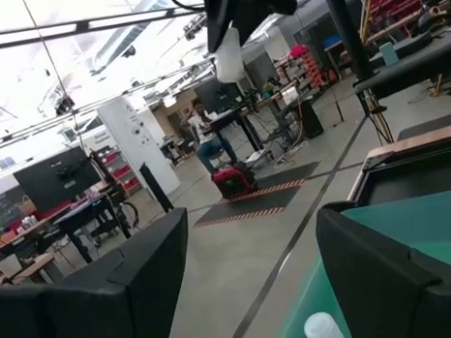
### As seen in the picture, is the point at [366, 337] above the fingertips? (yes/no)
No

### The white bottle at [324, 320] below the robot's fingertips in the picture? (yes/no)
Yes

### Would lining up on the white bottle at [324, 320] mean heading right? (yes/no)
Yes

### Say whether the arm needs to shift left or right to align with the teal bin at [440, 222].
Right

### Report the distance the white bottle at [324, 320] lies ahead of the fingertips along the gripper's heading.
149 mm

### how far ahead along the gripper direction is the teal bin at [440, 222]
253 mm

